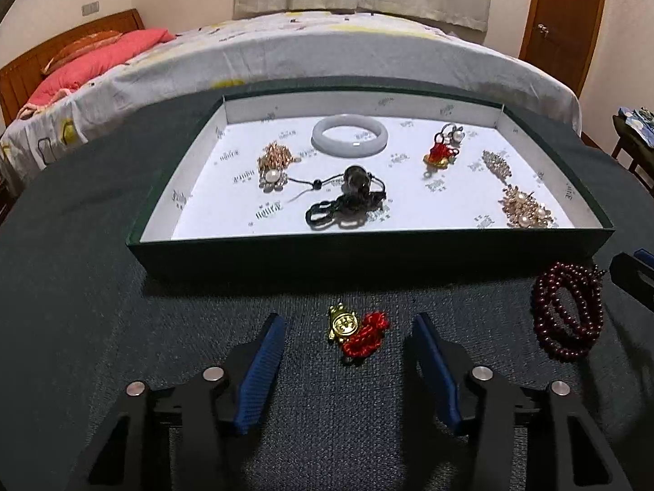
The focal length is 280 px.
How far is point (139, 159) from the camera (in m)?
0.23
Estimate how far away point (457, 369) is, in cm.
7.6
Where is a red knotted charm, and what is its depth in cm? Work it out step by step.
Location: (362, 342)
Edges: (351, 358), (385, 315)
Span in pixels = sqrt((385 - 351)^2 + (358 - 315)^2) = 55 px
Physical span: about 2.4 cm
Depth = focal length * physical span / span in pixels = 280 * 2.4 / 55 = 12.2 cm
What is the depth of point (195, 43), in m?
0.55
